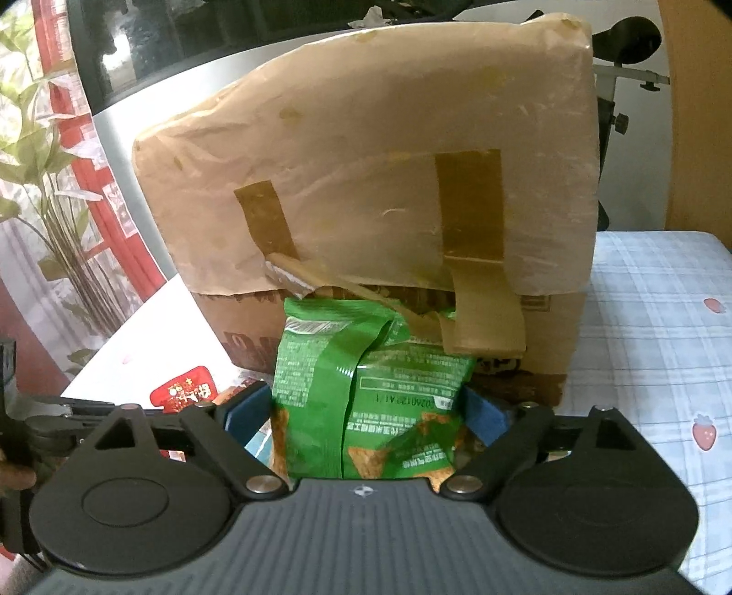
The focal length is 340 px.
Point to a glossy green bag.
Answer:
[362, 389]

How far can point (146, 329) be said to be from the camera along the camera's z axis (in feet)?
1.459

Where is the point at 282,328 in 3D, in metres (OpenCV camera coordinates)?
(-0.059, 0.019, 0.246)

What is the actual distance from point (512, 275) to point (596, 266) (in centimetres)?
24.2

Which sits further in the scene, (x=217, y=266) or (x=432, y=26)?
(x=217, y=266)

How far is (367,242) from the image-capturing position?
0.171m

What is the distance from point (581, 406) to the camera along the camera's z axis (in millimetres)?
195

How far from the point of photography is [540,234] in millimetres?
136

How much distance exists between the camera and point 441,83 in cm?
11.0

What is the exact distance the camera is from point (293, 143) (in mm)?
147

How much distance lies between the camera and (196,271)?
9.50 inches

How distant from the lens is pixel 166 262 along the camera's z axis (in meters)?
1.064

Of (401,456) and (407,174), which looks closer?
(401,456)

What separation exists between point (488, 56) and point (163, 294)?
0.598 meters

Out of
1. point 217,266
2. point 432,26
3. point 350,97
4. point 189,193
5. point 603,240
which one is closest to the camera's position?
point 432,26

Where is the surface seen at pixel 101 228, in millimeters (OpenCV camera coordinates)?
(-606, -173, 606)

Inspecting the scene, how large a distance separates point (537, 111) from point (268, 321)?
0.216m

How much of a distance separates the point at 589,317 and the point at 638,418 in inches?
4.43
